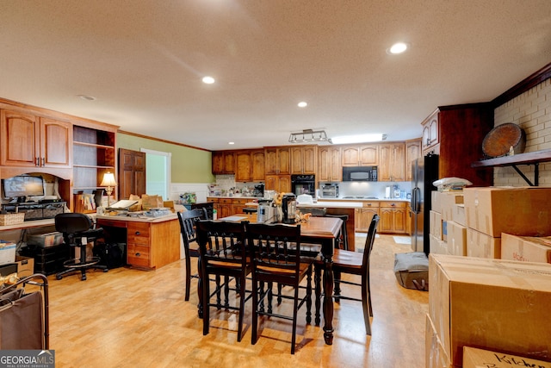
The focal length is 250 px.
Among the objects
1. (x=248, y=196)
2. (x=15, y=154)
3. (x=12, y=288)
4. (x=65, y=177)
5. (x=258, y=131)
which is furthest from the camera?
(x=248, y=196)

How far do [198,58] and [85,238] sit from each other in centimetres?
291

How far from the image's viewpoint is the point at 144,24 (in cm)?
160

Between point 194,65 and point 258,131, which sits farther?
point 258,131

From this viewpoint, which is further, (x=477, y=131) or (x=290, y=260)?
(x=477, y=131)

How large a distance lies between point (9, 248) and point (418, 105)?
17.7 feet

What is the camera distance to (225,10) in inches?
57.6

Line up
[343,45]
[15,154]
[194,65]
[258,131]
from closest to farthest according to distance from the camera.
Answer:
[343,45]
[194,65]
[15,154]
[258,131]

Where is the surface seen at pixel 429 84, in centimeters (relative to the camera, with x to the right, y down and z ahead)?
(160, -103, 261)

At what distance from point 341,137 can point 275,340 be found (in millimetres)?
4456

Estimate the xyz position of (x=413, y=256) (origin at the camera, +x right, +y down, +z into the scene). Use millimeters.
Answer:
(1902, 996, 3451)

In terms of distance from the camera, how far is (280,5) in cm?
142

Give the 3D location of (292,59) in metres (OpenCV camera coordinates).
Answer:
(0.14, -1.02, 2.05)

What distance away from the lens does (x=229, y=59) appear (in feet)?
6.75

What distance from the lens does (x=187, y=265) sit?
259 centimetres

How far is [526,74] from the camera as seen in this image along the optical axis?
2381 mm

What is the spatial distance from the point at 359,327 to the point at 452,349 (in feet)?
5.22

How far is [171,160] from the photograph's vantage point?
20.5 feet

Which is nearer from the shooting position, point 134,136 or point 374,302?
point 374,302

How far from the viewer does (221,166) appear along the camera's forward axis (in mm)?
7820

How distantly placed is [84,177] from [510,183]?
6.22 m

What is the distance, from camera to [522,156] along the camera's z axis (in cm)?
223

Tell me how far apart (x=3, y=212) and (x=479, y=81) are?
226 inches
